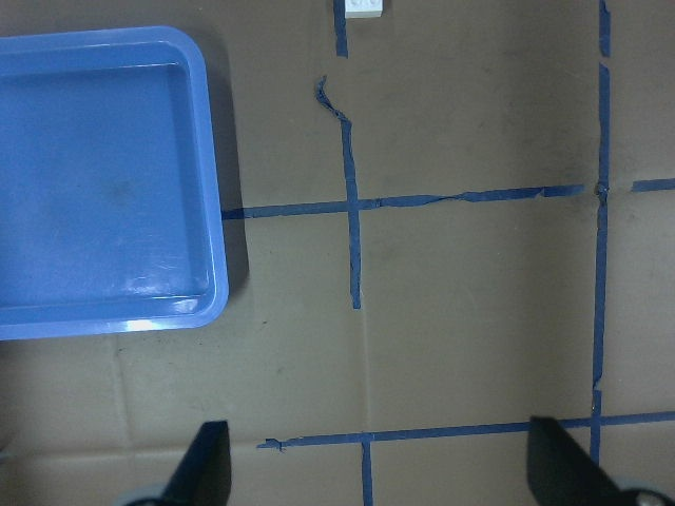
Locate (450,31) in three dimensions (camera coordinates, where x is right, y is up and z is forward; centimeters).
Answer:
(9.6, 19.7, 43.9)

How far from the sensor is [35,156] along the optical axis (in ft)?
1.492

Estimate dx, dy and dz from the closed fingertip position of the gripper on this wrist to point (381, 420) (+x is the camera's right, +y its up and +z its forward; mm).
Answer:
(28, -116, 342)

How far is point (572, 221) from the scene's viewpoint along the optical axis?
1.537ft

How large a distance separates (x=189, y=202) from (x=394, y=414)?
0.295 m

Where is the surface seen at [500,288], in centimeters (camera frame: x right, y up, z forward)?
(15.4, -3.8, 47.9)

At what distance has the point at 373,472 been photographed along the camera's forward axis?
0.512 metres

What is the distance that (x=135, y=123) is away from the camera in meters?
0.450

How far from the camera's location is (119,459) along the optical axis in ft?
1.670

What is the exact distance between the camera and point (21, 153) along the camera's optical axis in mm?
454

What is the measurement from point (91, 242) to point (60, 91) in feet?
0.466

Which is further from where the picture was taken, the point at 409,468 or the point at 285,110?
the point at 409,468

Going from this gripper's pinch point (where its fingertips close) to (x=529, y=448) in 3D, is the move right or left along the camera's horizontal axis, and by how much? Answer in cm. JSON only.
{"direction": "right", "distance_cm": 4.4}

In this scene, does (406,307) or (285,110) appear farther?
(406,307)

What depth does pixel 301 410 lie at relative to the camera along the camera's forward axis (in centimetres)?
50.0

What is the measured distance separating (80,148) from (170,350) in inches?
8.33

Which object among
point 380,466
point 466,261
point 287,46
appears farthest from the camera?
point 380,466

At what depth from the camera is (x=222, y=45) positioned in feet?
1.442

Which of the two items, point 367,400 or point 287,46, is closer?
point 287,46

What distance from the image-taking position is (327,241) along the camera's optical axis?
470 mm

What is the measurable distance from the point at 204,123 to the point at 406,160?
0.606 ft

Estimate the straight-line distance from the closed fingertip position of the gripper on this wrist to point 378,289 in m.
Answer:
0.320

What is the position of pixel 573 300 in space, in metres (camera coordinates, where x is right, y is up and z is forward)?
(0.227, -0.051, 0.482)

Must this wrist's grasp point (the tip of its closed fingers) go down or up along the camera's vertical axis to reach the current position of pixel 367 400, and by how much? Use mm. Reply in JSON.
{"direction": "down", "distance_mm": 94}

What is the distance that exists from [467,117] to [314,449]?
365mm

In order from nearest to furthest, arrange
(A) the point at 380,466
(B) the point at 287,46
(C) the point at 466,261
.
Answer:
(B) the point at 287,46, (C) the point at 466,261, (A) the point at 380,466

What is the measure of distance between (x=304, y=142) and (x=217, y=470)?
0.361 metres
